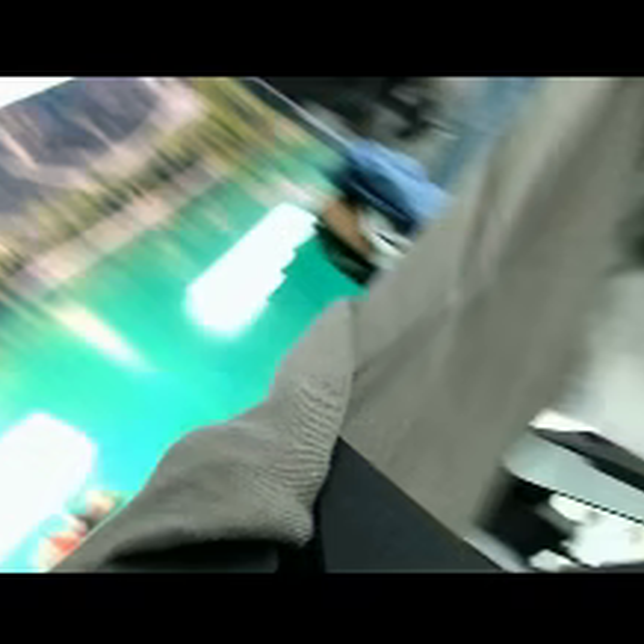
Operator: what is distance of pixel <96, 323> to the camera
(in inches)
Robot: Around 30.7 inches
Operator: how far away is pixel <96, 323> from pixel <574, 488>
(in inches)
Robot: Around 21.3 inches
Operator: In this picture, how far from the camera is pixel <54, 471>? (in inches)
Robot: Around 25.6 inches
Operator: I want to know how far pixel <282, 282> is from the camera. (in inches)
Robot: Around 37.9 inches
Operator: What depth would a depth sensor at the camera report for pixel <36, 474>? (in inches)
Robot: Around 25.3 inches
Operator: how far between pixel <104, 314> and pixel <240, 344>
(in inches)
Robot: Around 6.5 inches
